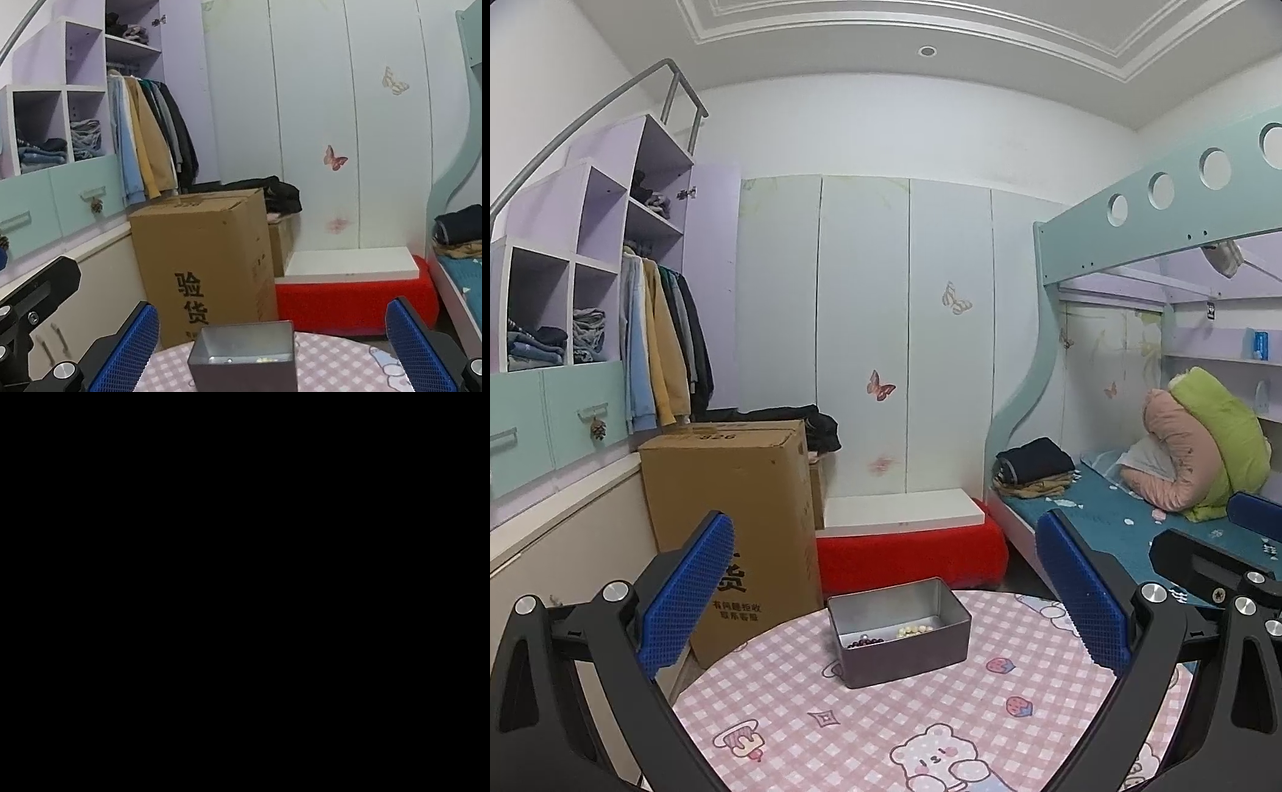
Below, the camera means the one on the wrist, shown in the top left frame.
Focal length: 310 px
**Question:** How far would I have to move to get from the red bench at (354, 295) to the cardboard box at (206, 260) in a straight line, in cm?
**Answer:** They're about 71.5 centimetres apart.

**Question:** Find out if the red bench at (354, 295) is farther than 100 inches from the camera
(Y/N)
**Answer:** N.

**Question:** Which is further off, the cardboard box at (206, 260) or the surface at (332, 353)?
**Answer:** The cardboard box at (206, 260), I'd say.

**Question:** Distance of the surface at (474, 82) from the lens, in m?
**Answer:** Roughly 1.216 metres.

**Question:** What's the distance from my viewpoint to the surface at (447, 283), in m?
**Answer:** I'd say 1.093 metres.

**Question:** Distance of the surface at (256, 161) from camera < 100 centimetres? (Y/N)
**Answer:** N.

